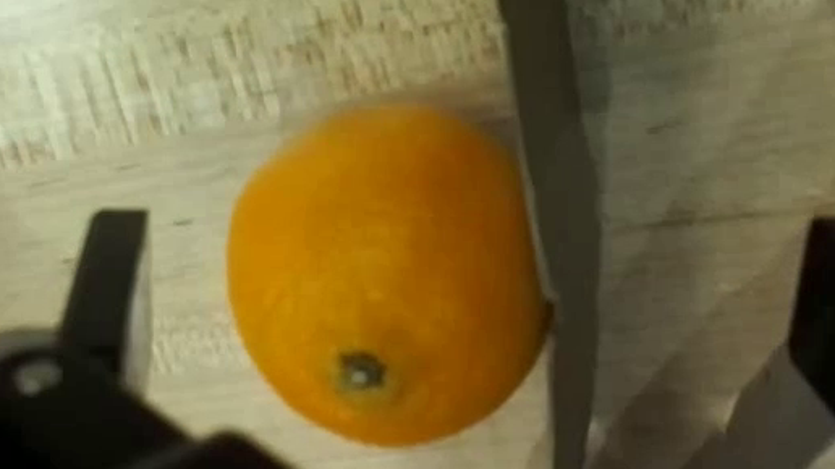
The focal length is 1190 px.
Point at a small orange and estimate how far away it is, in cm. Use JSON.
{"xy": [382, 269], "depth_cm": 17.5}
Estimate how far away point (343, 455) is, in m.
0.257
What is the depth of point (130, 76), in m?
0.234
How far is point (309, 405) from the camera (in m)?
0.186
